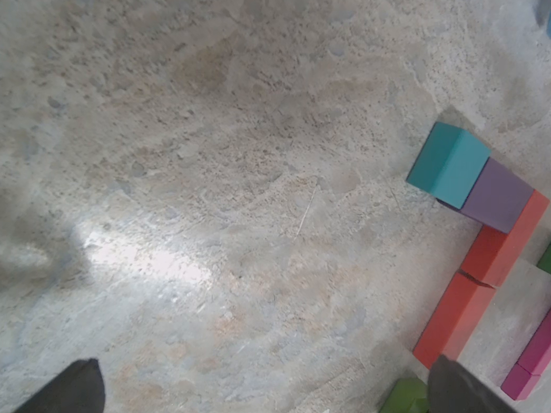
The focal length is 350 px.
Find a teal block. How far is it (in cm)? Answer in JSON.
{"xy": [454, 156], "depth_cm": 15.4}
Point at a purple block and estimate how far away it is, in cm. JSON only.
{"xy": [499, 193], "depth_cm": 18.3}
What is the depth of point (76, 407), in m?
0.081
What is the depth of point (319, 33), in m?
0.119
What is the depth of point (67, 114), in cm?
9.2
